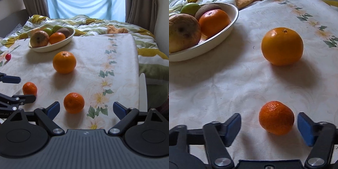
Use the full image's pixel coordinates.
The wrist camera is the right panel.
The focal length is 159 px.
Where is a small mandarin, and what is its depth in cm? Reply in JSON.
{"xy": [276, 117], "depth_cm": 14.1}
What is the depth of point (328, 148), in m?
0.07
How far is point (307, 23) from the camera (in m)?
0.30
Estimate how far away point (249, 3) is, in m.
0.80
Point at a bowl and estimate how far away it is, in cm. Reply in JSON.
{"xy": [225, 31], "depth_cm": 23.3}
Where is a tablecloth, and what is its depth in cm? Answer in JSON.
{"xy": [218, 85], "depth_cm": 20.2}
